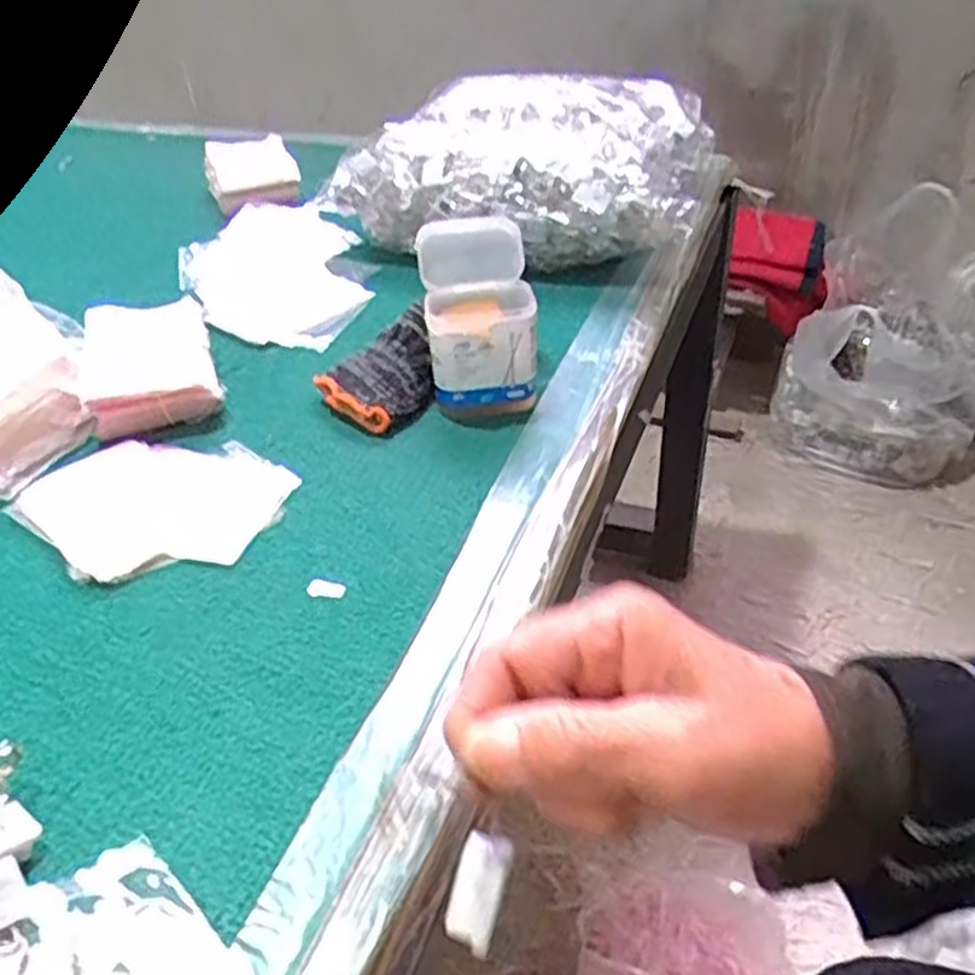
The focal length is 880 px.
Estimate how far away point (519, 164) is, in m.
0.703
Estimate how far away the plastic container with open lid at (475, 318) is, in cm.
54.3
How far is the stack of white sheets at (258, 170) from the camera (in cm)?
84.4
